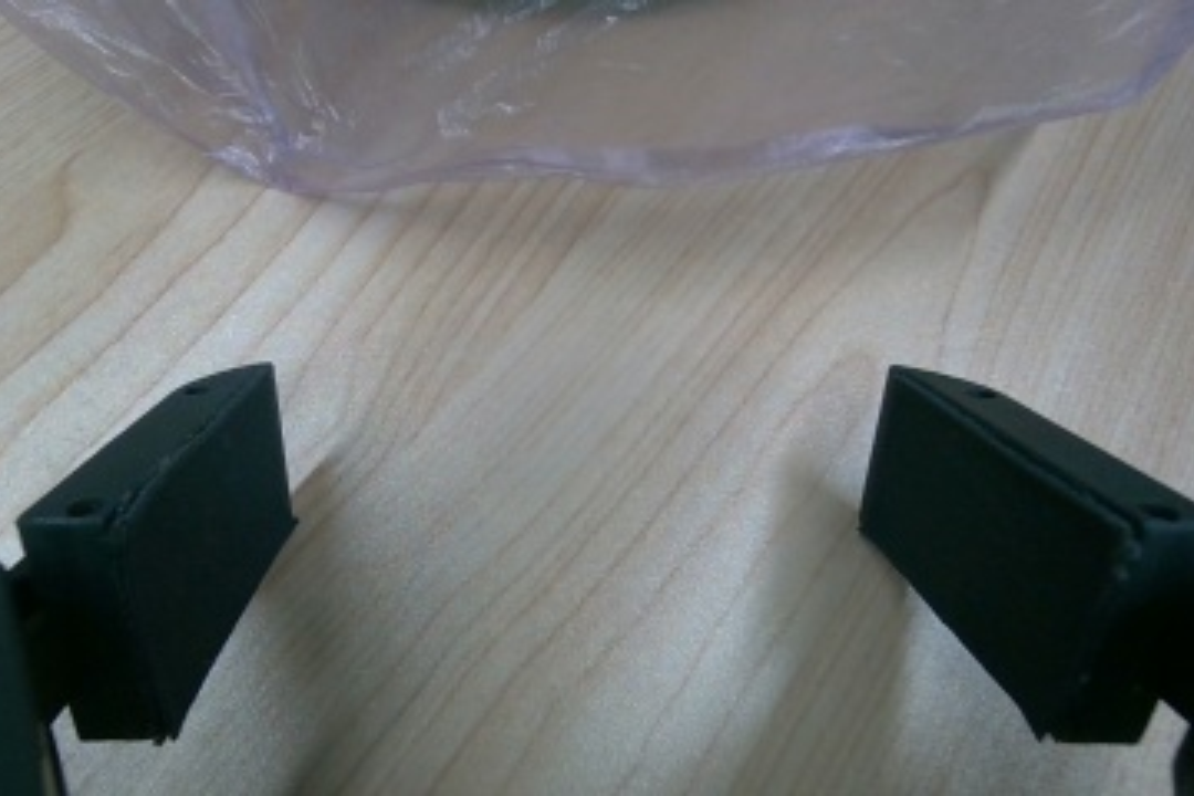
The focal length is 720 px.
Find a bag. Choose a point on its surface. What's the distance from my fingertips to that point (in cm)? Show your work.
Where the fingertips would meet: at (582, 445), depth: about 11.4 cm
Bag: at (598, 101), depth: about 13.7 cm
Ahead = object depth - fingertip depth = 13.7 - 11.4 = 2.3 cm
Right of the fingertips: about 0.5 cm
Down from the fingertips: about -6.4 cm
Distance = sqrt(ahead^2 + right^2 + down^2) = sqrt(2.3^2 + 0.5^2 + (-6.4)^2) = 6.8 cm
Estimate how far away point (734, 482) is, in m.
0.10
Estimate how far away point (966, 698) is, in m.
0.09
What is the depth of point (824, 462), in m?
0.10
